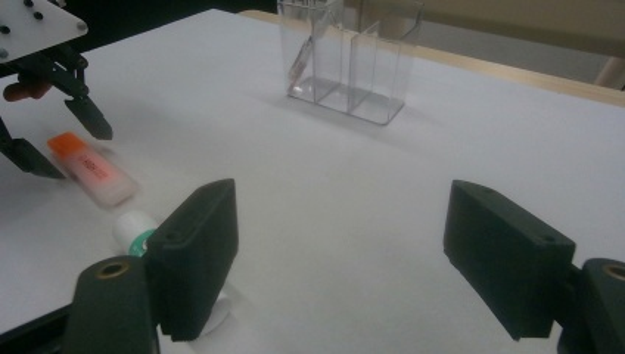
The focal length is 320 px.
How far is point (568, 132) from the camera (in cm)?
31.5
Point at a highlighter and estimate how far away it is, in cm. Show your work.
Position in the image: (106, 183)
Endpoints: (79, 179), (102, 156)
Apparent span = sqrt((102 - 79)^2 + (179 - 156)^2) = 33 px
Physical span: about 2.6 cm
Distance from the camera = focal length * physical span / apparent span = 320 * 2.6 / 33 = 25.2 cm
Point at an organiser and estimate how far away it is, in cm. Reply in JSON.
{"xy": [348, 37], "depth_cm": 28.6}
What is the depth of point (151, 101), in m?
0.372
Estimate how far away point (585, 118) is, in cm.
33.1
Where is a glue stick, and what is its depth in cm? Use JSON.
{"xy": [136, 226], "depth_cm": 20.6}
